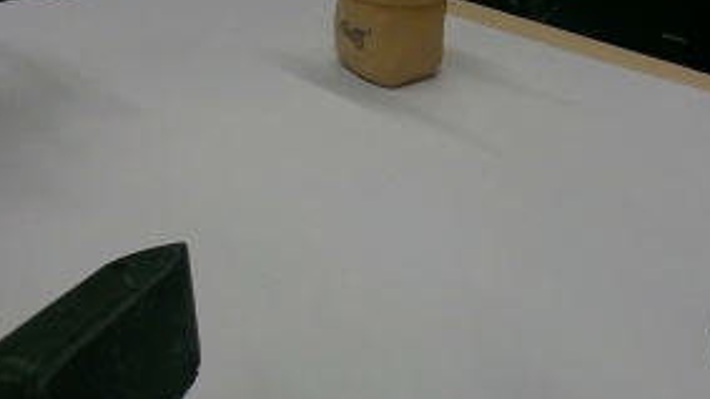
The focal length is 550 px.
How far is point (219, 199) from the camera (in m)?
0.28
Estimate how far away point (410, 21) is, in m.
0.36
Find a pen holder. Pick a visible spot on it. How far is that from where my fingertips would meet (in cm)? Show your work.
Where the fingertips would meet: at (453, 269), depth ≈ 11.2 cm
Pen holder: at (390, 1), depth ≈ 34.8 cm
Forward = object depth − fingertip depth = 34.8 − 11.2 = 23.6 cm
Right of the fingertips ≈ -2.1 cm
Down from the fingertips ≈ -15.4 cm
Distance = √(forward² + right² + down²) = √(23.6² + (-2.1)² + (-15.4)²) = 28.3 cm
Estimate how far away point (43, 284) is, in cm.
22.8
